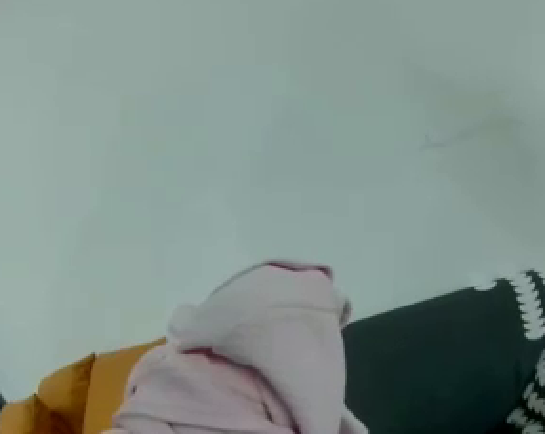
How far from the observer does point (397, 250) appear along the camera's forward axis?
1.683 ft

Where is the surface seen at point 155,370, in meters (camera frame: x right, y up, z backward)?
(-0.064, -0.072, -0.134)

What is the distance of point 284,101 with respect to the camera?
560 mm

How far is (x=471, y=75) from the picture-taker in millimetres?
453

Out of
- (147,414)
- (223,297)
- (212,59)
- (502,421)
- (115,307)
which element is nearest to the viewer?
(147,414)

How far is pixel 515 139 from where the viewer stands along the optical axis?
0.431 m

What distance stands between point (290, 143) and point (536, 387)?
2.183 feet

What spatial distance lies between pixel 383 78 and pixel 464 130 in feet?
0.565

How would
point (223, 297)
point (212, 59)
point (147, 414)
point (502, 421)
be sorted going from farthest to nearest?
point (212, 59) → point (502, 421) → point (223, 297) → point (147, 414)

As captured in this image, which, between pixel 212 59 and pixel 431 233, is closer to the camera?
pixel 431 233

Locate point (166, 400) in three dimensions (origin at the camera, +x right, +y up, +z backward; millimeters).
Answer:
(-54, -80, -118)

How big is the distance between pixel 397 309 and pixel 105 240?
0.700 m

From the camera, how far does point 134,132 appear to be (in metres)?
0.655

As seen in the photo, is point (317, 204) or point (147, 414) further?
point (317, 204)

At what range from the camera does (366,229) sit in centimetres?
53.1

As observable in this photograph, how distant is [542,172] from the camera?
1.357 ft

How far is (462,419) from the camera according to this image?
1.210ft

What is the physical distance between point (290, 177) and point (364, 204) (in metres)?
0.149

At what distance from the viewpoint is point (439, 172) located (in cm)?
48.2

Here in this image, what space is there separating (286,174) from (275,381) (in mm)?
478

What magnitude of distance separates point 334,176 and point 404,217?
154 mm

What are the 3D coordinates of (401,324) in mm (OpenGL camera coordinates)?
(239, -198, -478)

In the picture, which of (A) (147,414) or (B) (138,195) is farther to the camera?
(B) (138,195)
